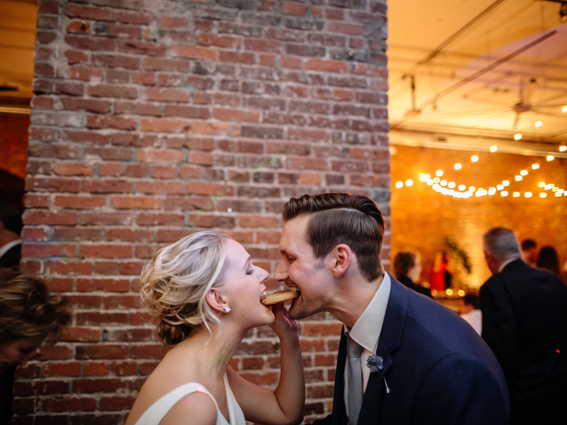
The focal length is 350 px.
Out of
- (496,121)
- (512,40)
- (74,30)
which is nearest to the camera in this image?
(74,30)

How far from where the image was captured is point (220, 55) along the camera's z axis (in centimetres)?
230

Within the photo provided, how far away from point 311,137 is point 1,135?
7.94 m

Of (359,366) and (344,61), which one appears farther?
(344,61)

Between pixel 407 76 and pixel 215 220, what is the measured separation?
569cm

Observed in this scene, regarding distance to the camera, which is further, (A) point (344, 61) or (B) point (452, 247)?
(B) point (452, 247)

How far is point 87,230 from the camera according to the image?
2.09 m

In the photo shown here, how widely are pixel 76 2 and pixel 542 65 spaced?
6.99 meters

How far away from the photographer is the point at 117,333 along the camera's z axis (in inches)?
81.9

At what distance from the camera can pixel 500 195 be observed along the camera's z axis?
10.7 m

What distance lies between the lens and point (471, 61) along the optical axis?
19.1 feet

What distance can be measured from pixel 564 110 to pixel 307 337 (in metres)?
7.17

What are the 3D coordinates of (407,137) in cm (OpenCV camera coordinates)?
(327, -199, 919)

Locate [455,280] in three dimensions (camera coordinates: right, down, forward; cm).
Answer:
(495, 195, 1001)

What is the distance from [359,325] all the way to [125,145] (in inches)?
68.8

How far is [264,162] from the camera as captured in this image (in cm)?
230

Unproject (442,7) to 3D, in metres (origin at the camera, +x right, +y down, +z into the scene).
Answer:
(1.98, -2.57, 4.36)

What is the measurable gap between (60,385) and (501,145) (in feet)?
35.6

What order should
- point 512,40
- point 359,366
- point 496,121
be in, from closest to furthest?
point 359,366
point 512,40
point 496,121

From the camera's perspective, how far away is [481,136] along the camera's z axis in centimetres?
953

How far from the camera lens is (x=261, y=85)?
2.34 meters

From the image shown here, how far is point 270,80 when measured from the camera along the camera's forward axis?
92.5 inches

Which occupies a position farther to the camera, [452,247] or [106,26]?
[452,247]
